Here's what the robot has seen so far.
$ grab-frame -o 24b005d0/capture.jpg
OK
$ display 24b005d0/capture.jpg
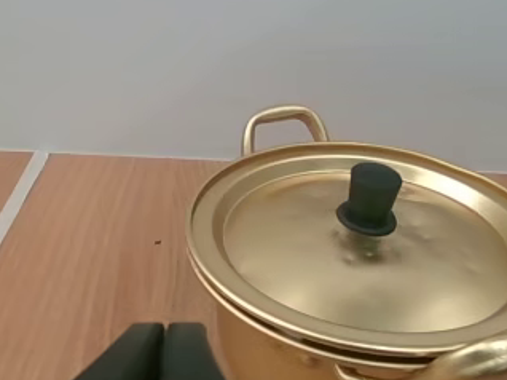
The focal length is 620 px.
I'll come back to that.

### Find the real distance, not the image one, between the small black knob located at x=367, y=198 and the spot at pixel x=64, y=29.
~27.7 cm

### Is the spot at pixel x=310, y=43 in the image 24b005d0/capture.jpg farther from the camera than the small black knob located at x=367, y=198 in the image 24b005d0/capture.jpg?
yes

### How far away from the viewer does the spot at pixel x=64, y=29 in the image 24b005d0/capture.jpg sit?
~44.1 cm

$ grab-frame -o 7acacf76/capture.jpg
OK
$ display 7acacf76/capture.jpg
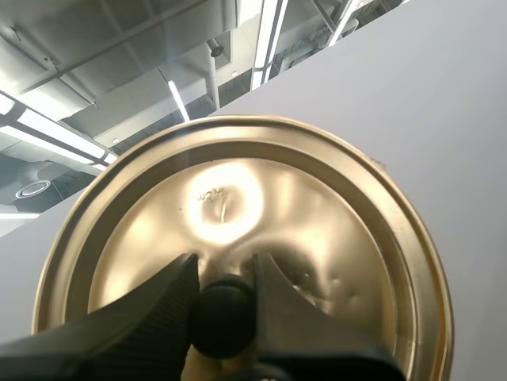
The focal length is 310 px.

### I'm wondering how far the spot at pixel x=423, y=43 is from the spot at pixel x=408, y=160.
~19.8 cm

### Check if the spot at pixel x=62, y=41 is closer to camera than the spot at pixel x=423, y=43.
no

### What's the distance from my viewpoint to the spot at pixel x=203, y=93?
~238.6 cm

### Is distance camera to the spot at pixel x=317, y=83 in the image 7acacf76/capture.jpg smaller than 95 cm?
yes

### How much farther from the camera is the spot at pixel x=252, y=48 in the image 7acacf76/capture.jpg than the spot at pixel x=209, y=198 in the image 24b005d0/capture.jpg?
186.5 cm

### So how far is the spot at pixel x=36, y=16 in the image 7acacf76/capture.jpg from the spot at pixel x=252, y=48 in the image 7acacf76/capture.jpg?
~130.3 cm

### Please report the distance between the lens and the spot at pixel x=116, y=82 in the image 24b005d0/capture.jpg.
~46.3 cm

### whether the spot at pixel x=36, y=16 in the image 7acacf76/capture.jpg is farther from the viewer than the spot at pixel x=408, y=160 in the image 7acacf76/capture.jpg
yes

